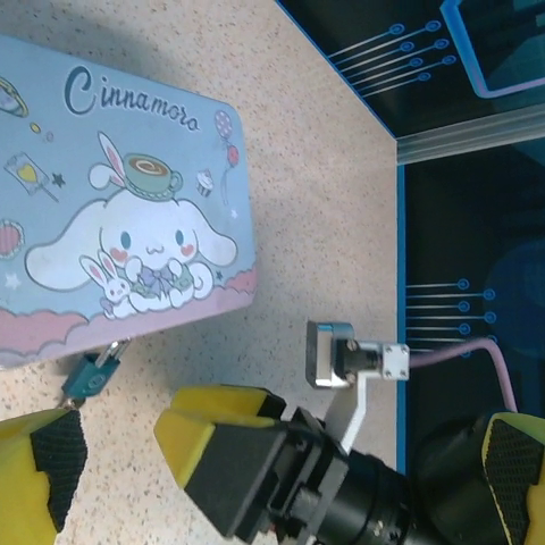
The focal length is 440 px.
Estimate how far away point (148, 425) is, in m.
0.305
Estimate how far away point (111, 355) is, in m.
0.254
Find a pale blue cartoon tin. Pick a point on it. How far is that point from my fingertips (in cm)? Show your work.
Where the fingertips would meet: at (280, 434), depth: about 9.3 cm
Pale blue cartoon tin: at (82, 218), depth: about 19.2 cm
Forward = object depth - fingertip depth = 19.2 - 9.3 = 9.9 cm
Right of the fingertips: about -8.5 cm
Down from the fingertips: about -5.7 cm
Total distance = sqrt(forward^2 + right^2 + down^2) = sqrt(9.9^2 + (-8.5)^2 + (-5.7)^2) = 14.2 cm
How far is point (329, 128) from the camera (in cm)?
56.6
